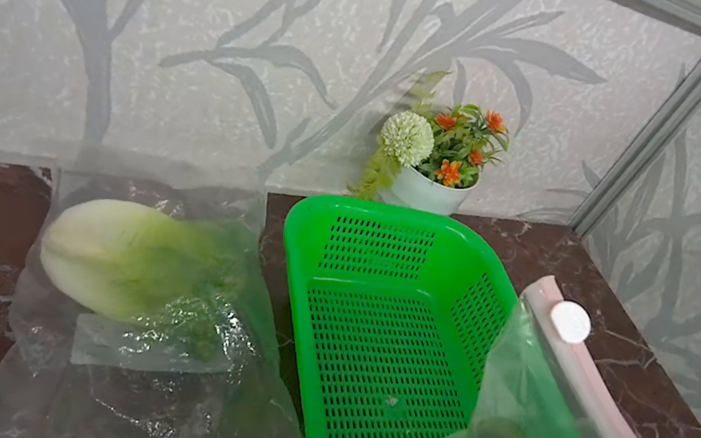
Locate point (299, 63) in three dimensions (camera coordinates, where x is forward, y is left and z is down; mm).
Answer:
(655, 60, -174)

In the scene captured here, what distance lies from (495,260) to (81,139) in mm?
501

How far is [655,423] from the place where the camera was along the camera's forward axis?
0.71m

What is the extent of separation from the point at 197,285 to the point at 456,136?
1.225 ft

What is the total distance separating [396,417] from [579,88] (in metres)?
0.53

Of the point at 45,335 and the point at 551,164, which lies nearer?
the point at 45,335

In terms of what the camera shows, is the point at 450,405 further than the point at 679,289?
No

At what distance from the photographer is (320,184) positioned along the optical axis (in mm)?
786

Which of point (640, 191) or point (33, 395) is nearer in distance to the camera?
point (33, 395)

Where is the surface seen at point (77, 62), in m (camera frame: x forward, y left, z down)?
(0.581, 0.285, -0.153)

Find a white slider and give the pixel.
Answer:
(568, 320)

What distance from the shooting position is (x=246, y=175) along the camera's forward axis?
2.408 ft

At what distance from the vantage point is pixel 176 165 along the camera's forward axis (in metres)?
0.69

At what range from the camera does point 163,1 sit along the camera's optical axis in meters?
0.56

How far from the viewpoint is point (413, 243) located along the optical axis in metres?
0.66

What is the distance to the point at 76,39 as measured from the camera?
0.56 meters

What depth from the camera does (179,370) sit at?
0.51m

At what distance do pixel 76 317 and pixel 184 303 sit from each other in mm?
116
